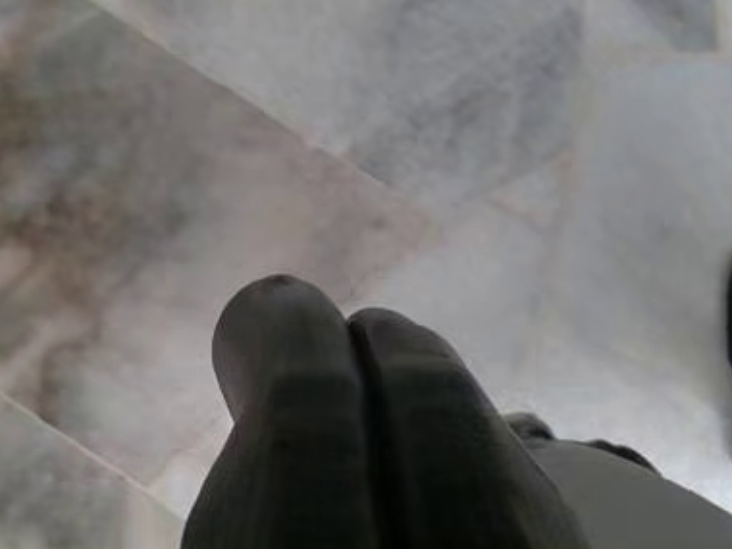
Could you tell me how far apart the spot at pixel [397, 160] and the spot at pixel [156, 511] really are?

13.5 in

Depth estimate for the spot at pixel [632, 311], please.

24.6 in

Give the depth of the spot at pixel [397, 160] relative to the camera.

24.0 in

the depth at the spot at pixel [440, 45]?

23.9 in

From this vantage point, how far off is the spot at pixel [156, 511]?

24.7 in

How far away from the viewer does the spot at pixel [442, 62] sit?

23.9 in

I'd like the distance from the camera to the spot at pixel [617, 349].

24.6 in

